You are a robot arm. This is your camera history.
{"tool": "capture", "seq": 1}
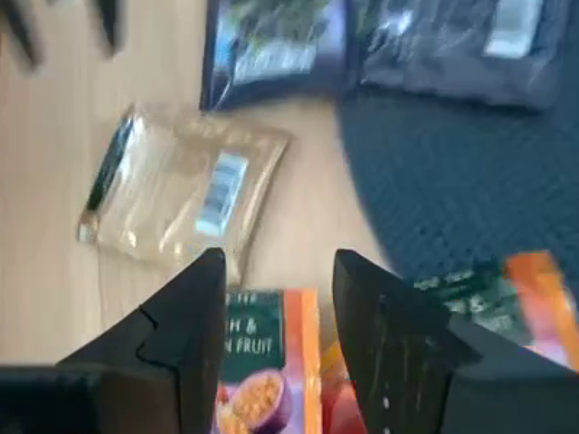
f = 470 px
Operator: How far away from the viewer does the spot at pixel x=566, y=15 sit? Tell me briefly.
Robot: Roughly 170 mm.
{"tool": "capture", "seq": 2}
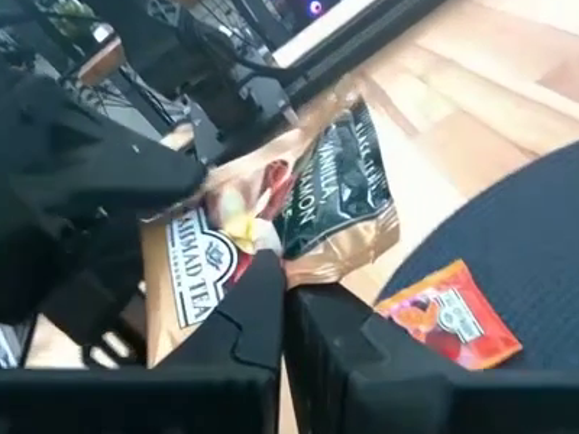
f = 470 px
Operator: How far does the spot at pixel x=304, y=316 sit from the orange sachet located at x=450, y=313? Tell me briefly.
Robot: ~210 mm
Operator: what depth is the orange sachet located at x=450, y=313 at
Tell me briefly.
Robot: Depth: 270 mm.
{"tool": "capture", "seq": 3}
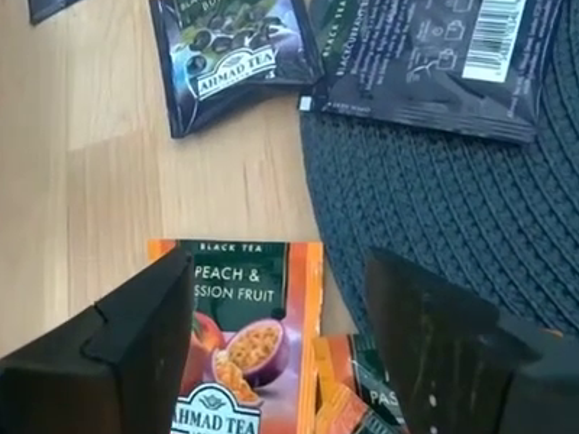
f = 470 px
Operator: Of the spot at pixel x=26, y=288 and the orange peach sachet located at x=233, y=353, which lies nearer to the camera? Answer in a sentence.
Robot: The orange peach sachet located at x=233, y=353 sits closer.
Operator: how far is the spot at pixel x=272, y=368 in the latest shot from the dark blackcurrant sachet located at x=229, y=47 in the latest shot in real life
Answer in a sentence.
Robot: It's about 122 mm.
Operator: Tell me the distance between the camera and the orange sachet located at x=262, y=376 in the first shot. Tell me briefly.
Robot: Estimated at 152 mm.
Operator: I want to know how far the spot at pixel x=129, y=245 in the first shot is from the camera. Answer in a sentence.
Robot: It's about 182 mm away.
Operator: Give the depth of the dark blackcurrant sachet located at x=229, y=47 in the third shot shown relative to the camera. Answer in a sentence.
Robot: It's roughly 183 mm from the lens.
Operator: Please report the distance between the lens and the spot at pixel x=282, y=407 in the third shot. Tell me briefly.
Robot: About 145 mm from the camera.
